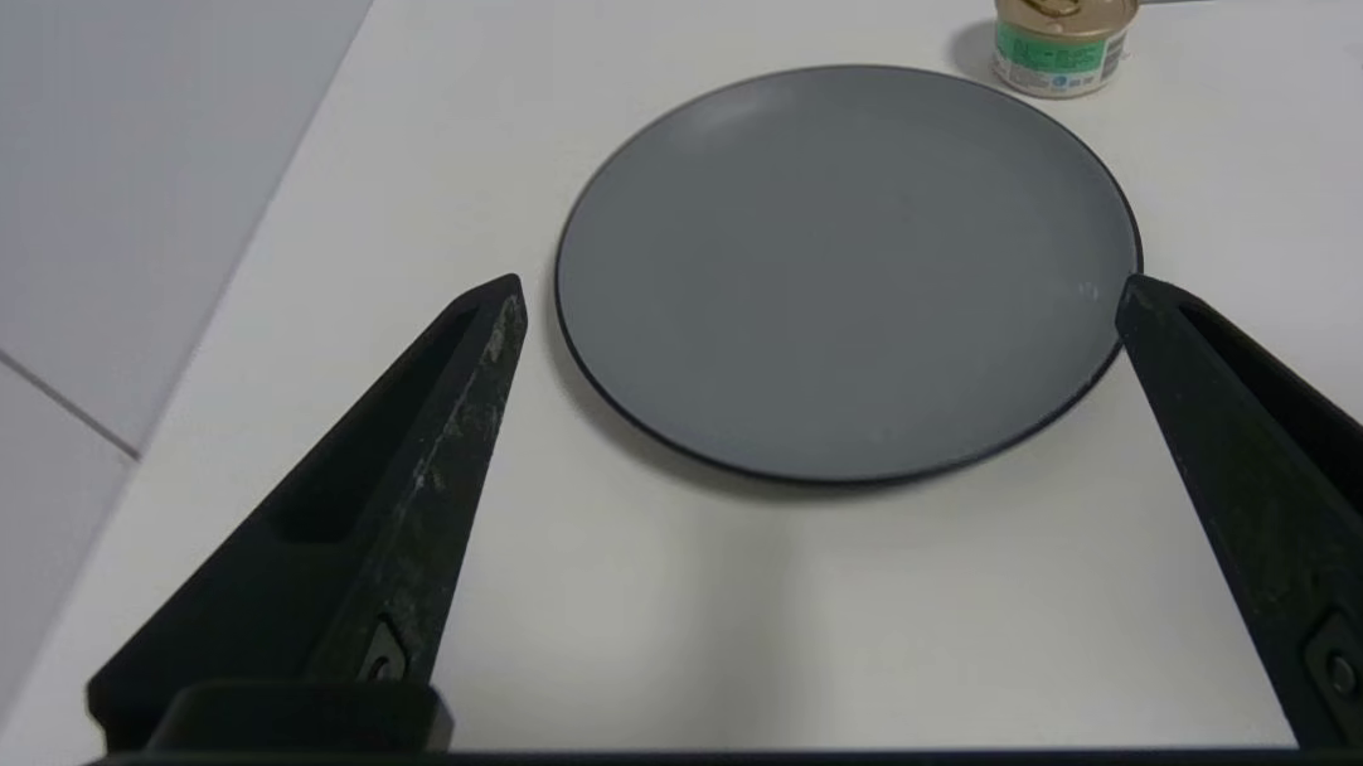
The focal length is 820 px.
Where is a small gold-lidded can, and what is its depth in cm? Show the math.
Pixel: (1065, 30)
Endpoints: (995, 31), (1126, 31)
Apparent size = 1126 − 995 = 131 px
True size ≈ 5.7 cm
Distance from the camera = focal length × true size / apparent size = 820 × 5.7 / 131 = 35.7 cm
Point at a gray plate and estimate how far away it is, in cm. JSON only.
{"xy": [848, 270], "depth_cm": 32.7}
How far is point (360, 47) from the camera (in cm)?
50.4
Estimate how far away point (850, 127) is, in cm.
37.7
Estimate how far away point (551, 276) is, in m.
0.356
